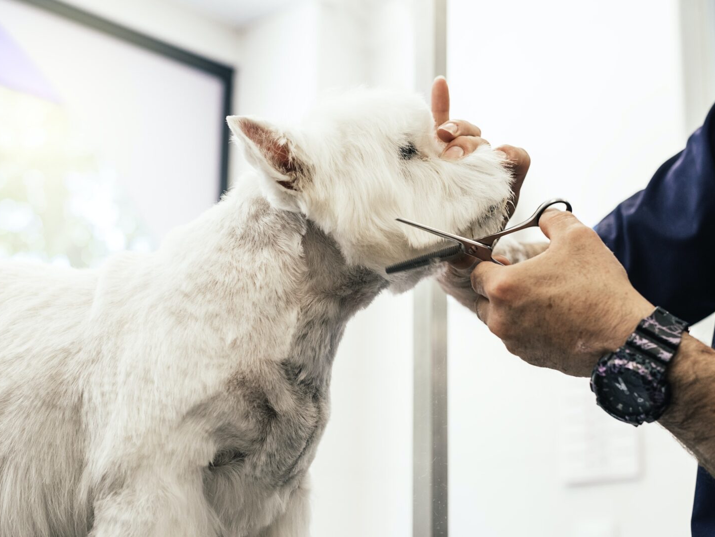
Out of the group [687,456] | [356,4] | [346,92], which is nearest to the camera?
[346,92]

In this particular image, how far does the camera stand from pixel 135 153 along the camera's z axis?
2.30 m

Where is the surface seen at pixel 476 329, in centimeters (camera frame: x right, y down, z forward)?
(20, 10, 101)

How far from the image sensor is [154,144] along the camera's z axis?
7.77ft

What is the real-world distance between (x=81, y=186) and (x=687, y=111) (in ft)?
6.30

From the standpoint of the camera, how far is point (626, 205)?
0.97m

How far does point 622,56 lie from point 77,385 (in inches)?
36.8

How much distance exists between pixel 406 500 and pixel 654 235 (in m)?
0.56

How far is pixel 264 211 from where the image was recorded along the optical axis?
26.7 inches

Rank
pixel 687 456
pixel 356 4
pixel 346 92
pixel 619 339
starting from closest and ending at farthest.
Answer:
pixel 619 339 < pixel 346 92 < pixel 687 456 < pixel 356 4

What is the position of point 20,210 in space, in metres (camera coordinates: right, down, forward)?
(-1.16, -0.20, 2.09)

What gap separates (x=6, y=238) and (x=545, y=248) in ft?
6.02

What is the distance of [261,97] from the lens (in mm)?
2280

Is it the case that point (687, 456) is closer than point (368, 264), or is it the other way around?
point (368, 264)

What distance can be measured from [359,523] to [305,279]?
0.53 m

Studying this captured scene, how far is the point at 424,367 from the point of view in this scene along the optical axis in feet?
2.94

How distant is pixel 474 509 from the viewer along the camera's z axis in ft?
3.00

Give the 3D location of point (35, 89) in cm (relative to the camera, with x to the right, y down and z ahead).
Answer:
(-111, -62, 210)

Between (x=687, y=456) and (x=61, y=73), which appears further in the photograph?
(x=61, y=73)

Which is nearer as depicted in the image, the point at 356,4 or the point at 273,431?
the point at 273,431

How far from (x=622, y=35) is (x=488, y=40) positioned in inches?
8.4

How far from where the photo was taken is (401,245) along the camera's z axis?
692 millimetres

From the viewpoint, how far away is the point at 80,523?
1.91 feet
